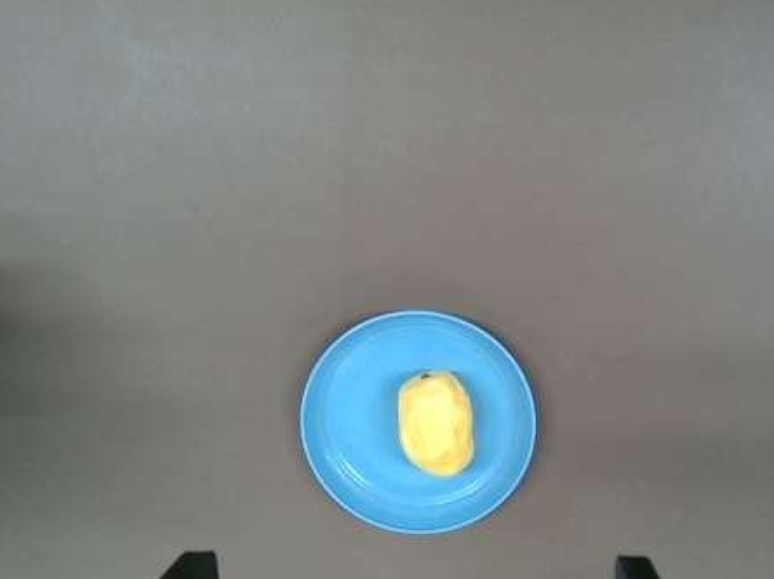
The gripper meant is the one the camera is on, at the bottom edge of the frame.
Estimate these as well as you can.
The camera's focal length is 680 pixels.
What lateral correction lines the TCP up with the plate at (341,426), in centimeters?
=> About 9.4 centimeters left, I think.
Along the approach direction, how far is the plate at (341,426) past the fingertips, in centimeters?
=> Roughly 41.8 centimeters.
I need the distance between the fingertips and the potato at (433,423). Measure in centimeters.
=> Around 37.9 centimeters to the potato at (433,423).
